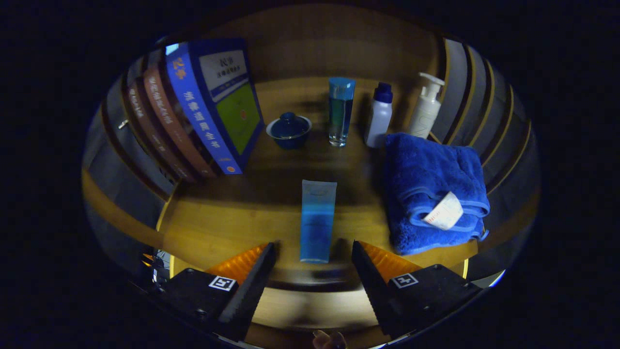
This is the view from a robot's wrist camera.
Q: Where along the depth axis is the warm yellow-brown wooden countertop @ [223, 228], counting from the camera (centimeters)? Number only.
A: 18.5
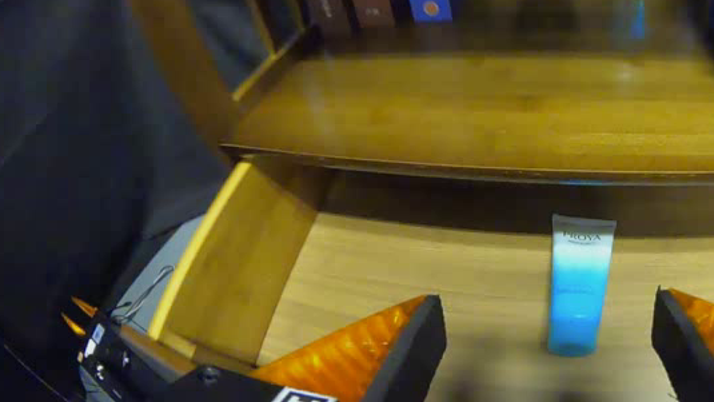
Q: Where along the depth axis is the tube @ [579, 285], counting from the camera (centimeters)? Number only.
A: 26.3
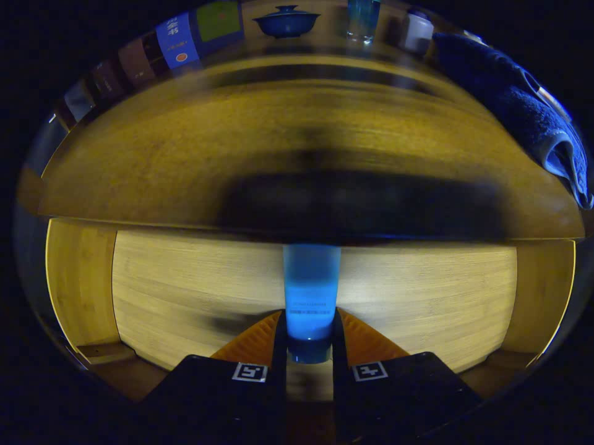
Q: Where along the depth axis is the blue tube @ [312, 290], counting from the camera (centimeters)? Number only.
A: 11.2
